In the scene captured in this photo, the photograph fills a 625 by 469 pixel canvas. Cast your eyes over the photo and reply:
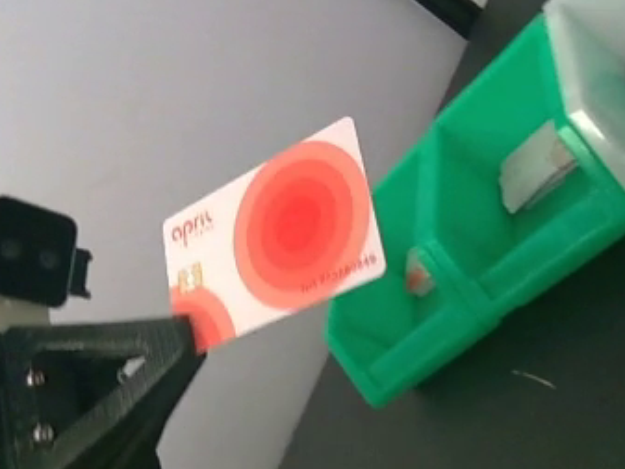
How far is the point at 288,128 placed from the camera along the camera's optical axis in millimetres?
821

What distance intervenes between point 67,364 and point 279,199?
0.108 m

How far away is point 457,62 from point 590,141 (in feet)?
1.809

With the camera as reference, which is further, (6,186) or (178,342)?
(6,186)

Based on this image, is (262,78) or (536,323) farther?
(262,78)

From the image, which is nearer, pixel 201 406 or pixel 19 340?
pixel 19 340

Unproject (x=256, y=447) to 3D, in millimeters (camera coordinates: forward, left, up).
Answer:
(755, 59, -227)

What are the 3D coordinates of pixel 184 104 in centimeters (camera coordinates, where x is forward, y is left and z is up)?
(77.8, 13.3, 13.4)

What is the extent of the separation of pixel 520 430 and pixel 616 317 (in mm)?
86

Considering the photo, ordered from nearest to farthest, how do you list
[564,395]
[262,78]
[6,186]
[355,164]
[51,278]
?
[355,164]
[51,278]
[564,395]
[6,186]
[262,78]

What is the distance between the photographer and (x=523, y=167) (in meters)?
0.550

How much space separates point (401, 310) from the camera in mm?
605

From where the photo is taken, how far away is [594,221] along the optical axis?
0.404 m

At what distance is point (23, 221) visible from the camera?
0.987ft

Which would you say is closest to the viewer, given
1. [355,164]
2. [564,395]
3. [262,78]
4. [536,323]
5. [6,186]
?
[355,164]

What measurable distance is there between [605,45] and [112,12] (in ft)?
1.599

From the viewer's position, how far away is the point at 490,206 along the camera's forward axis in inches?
21.24

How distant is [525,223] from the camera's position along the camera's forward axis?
1.727 ft

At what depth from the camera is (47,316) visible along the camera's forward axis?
30.9 cm

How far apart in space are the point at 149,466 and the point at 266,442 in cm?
51.1

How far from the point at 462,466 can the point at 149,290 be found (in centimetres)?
39.6

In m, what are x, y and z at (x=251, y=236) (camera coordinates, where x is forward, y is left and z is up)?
(0.236, 0.020, -0.001)

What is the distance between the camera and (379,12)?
88.9cm
